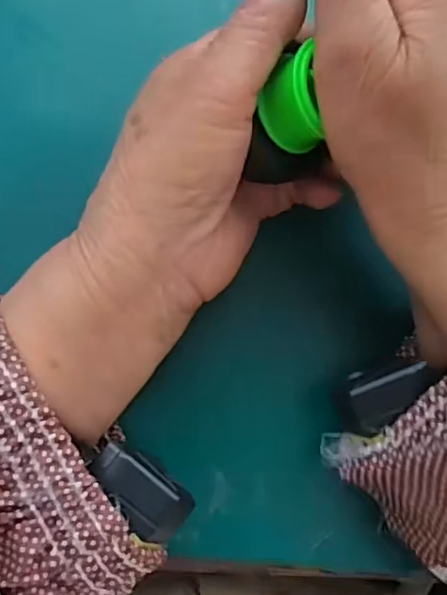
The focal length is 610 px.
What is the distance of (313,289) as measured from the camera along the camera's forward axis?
279 millimetres

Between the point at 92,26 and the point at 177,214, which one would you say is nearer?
the point at 177,214

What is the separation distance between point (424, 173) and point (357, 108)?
1.12 inches

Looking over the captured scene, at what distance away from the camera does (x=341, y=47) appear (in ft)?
0.59

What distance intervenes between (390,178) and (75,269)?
0.10 m

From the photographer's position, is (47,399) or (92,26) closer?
(47,399)

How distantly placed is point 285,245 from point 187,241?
0.294 feet

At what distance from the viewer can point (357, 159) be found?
19.5 centimetres

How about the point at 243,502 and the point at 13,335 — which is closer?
the point at 13,335

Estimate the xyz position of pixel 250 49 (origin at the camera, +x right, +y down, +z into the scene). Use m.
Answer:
(0.008, -0.075, 0.188)

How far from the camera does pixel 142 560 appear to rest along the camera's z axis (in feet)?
0.60

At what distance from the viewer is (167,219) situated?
19.0 cm

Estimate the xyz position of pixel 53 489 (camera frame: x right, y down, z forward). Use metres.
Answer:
(-0.051, 0.057, 0.177)

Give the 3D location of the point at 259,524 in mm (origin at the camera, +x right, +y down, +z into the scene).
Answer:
(14, 93, 245)

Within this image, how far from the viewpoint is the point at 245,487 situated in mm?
248

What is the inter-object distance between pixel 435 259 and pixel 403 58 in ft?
0.20

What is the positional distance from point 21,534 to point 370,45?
0.17 metres

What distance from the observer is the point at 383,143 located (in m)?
0.19

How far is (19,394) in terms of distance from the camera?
18.1cm

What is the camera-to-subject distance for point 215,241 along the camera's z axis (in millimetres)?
211

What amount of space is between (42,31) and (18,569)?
0.22 metres
